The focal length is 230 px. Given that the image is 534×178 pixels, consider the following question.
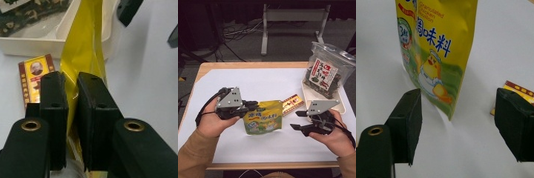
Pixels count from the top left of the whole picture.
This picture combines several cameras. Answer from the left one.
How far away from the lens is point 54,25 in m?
0.44

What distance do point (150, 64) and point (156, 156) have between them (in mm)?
338

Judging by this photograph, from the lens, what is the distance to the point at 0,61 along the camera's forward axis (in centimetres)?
42.3

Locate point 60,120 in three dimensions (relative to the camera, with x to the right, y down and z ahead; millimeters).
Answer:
(-10, 11, 80)

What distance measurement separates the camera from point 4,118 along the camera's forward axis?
1.105 feet

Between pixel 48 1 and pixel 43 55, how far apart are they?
103 mm

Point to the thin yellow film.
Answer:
(89,44)

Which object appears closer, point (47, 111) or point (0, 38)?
point (47, 111)

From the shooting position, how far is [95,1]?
127 millimetres

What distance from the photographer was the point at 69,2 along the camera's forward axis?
44.4 cm

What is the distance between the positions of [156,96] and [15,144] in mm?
304

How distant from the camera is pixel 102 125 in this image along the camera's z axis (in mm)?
81

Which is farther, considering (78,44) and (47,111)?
(78,44)

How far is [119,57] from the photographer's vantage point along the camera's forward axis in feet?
1.32

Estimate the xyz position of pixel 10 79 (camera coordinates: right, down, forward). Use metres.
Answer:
(-0.140, -0.017, 0.390)

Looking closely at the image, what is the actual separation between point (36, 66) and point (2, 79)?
0.07m

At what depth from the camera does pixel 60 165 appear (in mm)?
82

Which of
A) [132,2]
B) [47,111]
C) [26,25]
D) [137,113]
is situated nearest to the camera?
[47,111]
